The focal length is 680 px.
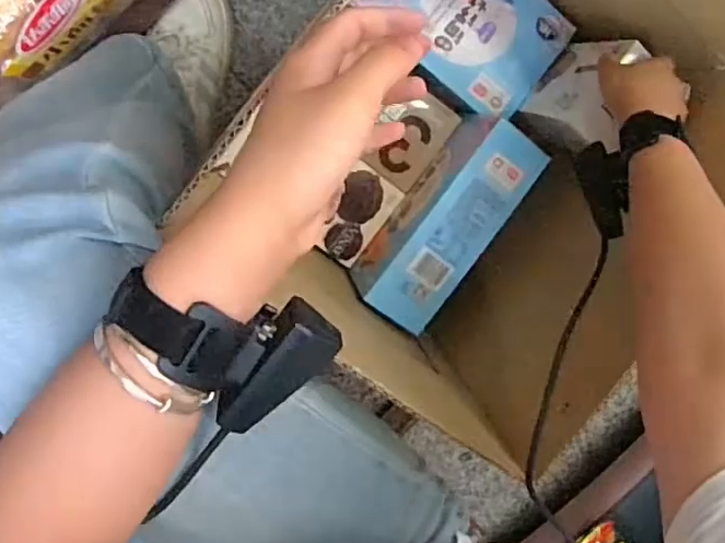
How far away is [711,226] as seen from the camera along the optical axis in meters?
0.35

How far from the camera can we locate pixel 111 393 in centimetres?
26.9

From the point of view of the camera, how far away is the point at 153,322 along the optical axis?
0.885 feet

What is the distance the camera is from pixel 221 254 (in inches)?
10.49

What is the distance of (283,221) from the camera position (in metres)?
0.27

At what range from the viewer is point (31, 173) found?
32.1cm

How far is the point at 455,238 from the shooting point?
0.67 metres

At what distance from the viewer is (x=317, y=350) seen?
12.49 inches

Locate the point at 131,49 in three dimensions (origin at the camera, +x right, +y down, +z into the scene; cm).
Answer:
(-22.2, -20.8, 59.6)

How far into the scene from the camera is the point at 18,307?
29.4 cm
